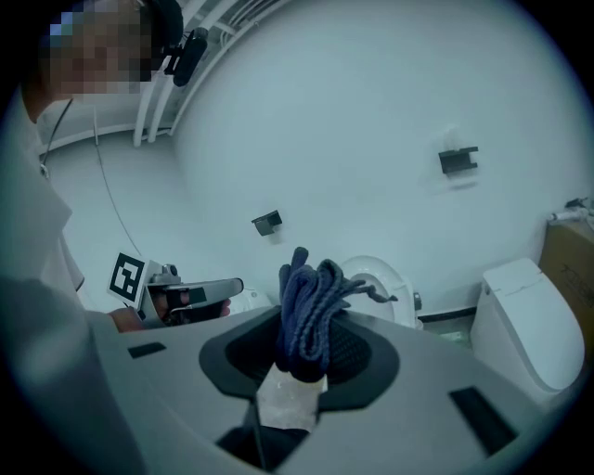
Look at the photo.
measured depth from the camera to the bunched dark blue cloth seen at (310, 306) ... 3 inches
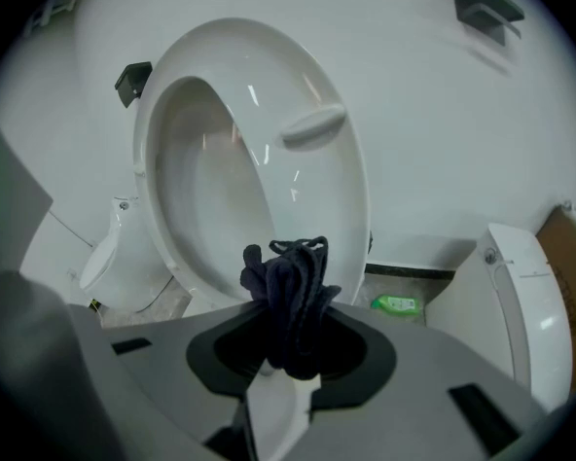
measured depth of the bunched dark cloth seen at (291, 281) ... 4 inches
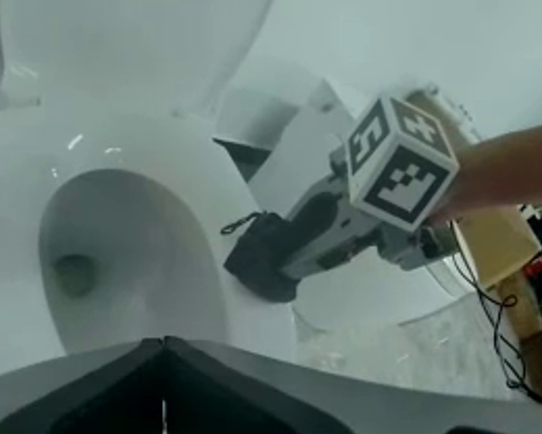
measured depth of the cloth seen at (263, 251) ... 13 inches
